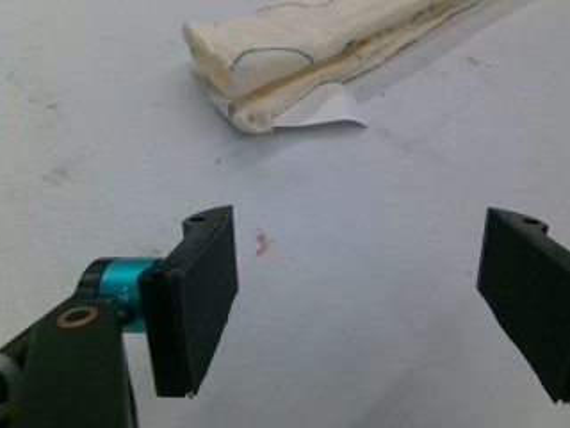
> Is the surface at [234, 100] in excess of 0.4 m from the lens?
no
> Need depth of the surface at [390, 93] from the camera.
0.225 m
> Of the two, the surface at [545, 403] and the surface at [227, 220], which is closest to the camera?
the surface at [227, 220]
